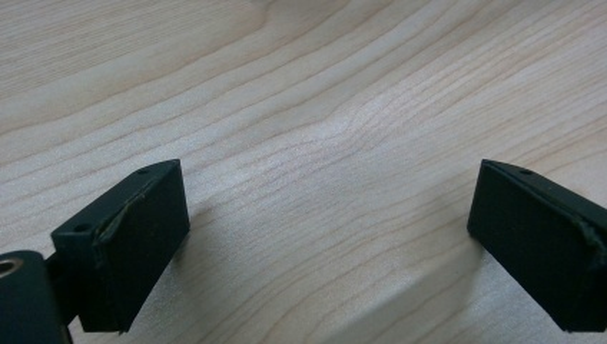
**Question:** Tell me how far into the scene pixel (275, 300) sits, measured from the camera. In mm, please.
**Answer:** That's 116 mm.

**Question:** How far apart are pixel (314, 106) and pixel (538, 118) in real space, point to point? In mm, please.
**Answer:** ~113 mm

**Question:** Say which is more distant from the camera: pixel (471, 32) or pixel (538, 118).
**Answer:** Pixel (471, 32) is more distant.

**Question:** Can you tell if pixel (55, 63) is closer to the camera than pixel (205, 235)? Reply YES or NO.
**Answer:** NO.

